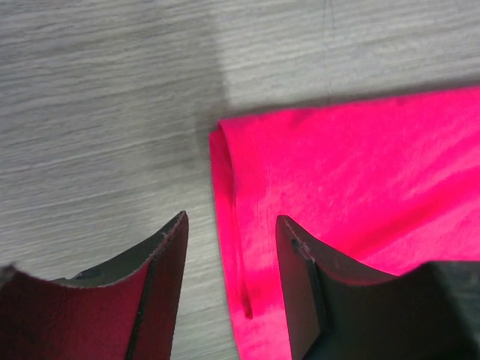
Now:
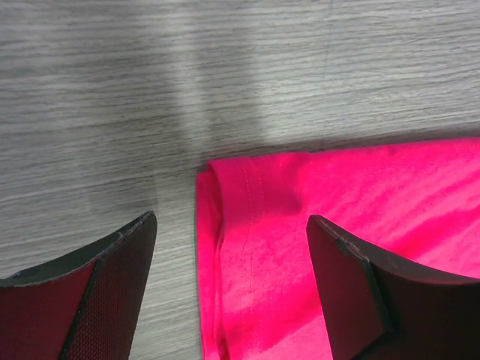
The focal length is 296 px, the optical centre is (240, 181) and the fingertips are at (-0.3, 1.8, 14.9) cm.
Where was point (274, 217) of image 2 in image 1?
[285, 173]
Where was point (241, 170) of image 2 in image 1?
[249, 130]
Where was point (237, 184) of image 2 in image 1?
[245, 145]
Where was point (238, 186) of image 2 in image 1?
[246, 146]
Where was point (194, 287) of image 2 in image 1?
[216, 246]
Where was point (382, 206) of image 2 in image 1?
[396, 160]
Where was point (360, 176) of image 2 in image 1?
[368, 128]
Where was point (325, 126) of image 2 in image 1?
[330, 82]
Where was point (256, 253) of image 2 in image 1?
[272, 211]
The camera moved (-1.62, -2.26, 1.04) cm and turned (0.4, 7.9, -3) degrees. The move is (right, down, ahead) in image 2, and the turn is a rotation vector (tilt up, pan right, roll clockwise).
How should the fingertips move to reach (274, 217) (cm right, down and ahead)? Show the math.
Same point in image 1: (285, 173)
Lens distortion: small
With the camera's turn undone = (285, 173) rotated by (-0.4, -7.9, 3) degrees = (244, 176)
Shift in y = 176 - 217 = -41 px
Pixels from centre = 176 - 181 = -5 px
Depth = (focal length * move down - pixels from centre * move ahead) / shift = (296 * (-2.26) - (-5) * 1.04) / (-41) = (-668.96 - (-5.2)) / (-41) = -663.76 / (-41) = 16.2 cm
Right of the camera = (x - centre x) * depth / focal length = (274 - 240) * 16.2 / 296 = 1.9 cm
Down from the camera = (y - centre y) * depth / focal length = (217 - 181) * 16.2 / 296 = 2.0 cm
Offset = (right, down, depth) - fingertips = (1.9, 2.0, 16.2) - (-0.3, 1.8, 14.9) = (2.2, 0.2, 1.3) cm
Between the fingers? maybe
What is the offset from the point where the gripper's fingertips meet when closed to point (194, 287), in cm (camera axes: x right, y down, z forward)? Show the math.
Same point in image 1: (216, 246)
Lens distortion: small
With the camera's turn undone = (216, 246) rotated by (-0.4, -7.9, 3) degrees = (171, 247)
Shift in y = 247 - 287 = -40 px
Pixels from centre = 247 - 181 = 66 px
Depth = (focal length * move down - pixels from centre * move ahead) / shift = (296 * (-2.26) - 66 * 1.04) / (-40) = (-668.96 - 68.64) / (-40) = -737.6 / (-40) = 18.4 cm
Right of the camera = (x - centre x) * depth / focal length = (194 - 240) * 18.4 / 296 = -2.9 cm
Down from the camera = (y - centre y) * depth / focal length = (287 - 181) * 18.4 / 296 = 6.6 cm
Offset = (right, down, depth) - fingertips = (-2.9, 6.6, 18.4) - (-0.3, 1.8, 14.9) = (-2.6, 4.8, 3.5) cm
Between the fingers? no
